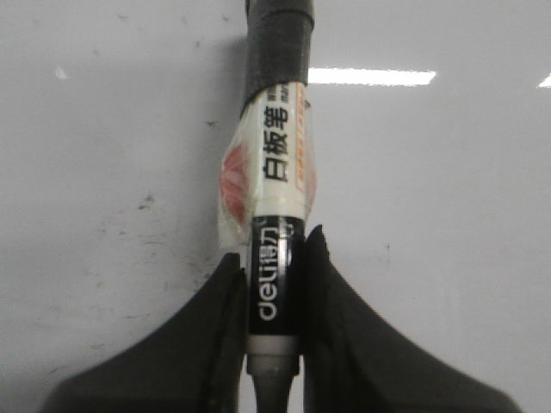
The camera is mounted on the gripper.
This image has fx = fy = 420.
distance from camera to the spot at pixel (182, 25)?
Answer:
15.9 cm
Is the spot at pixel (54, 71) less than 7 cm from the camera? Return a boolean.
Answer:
false
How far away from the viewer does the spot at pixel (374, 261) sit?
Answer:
18.1 cm
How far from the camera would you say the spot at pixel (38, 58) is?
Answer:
15.8 cm
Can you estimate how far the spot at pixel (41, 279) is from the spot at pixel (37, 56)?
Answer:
8.8 cm
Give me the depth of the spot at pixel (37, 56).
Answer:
15.8 cm
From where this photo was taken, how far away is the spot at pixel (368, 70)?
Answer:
16.5 cm
